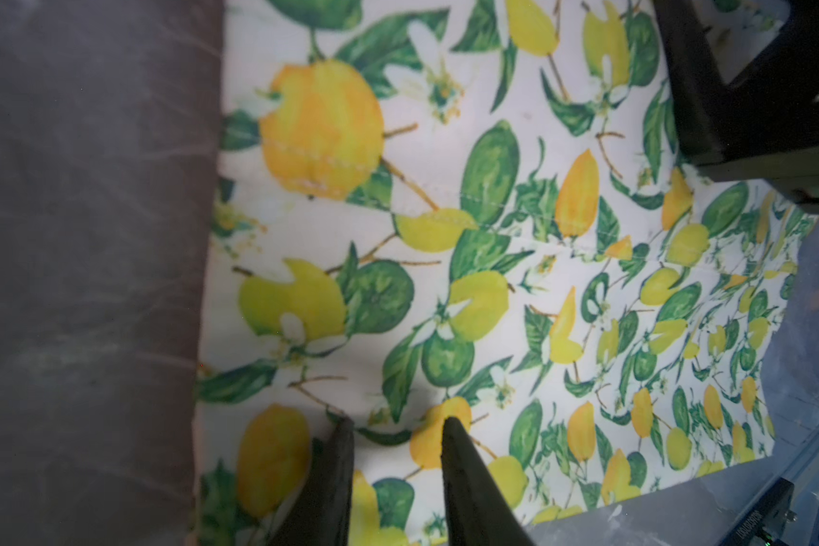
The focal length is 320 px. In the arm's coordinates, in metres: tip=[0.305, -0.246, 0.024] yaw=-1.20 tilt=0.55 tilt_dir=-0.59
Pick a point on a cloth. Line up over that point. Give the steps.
Cloth: pixel (480, 255)
Spot straight below the gripper: (388, 426)
Error right in the picture ≈ 0.028 m
Error up in the picture ≈ 0.049 m
Picture right, in the arm's axes = (cos(yaw), sin(yaw)) = (cos(-1.20), sin(-1.20)) = (0.362, -0.932)
Picture up, in the arm's axes = (-sin(yaw), cos(yaw)) = (0.932, 0.362)
Move = error right · picture right + error up · picture up = 0.028 · (0.362, -0.932) + 0.049 · (0.932, 0.362) = (0.056, -0.008) m
New position = tip + move = (0.305, -0.246) + (0.056, -0.008) = (0.361, -0.254) m
Length of the move = √(0.056² + (-0.008)²) = 0.057 m
Already lined up (within 0.02 m)? 0.057 ≥ 0.02, so no
